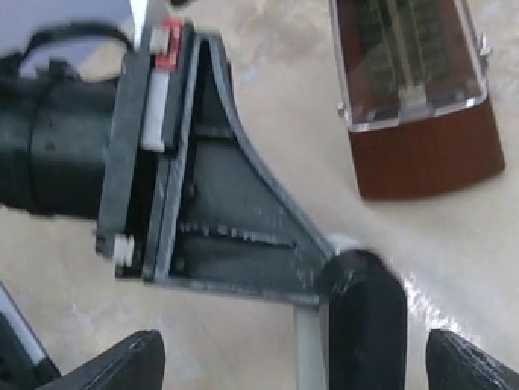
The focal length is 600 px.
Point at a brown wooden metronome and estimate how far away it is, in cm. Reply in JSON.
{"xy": [425, 140], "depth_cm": 33.7}
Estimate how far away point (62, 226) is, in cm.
47.1
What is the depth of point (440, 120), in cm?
32.6
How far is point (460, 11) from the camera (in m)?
0.286
